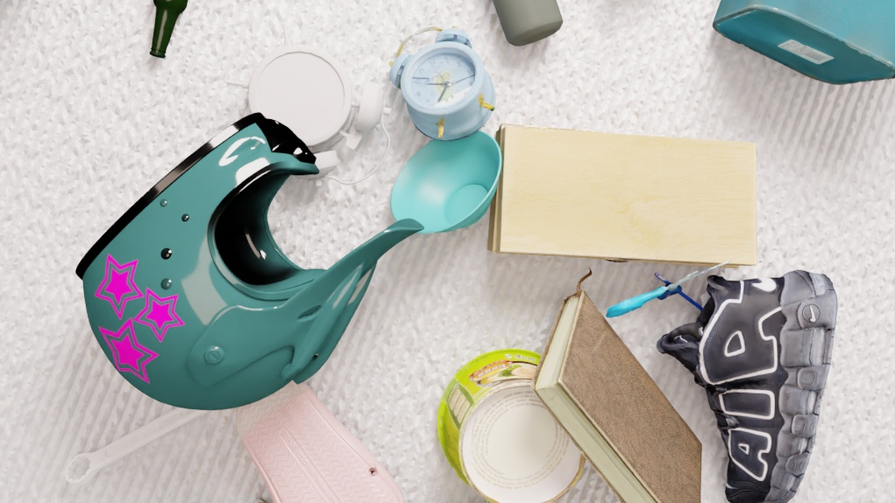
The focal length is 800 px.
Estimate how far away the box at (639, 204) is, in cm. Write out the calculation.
Edges: (496, 190), (757, 207)
Real span ≈ 25.5 cm
Apparent span = √((757 - 496)² + (207 - 190)²) = 262 px
Depth = focal length × real span / apparent span = 800 × 25.5 / 262 = 77.9 cm
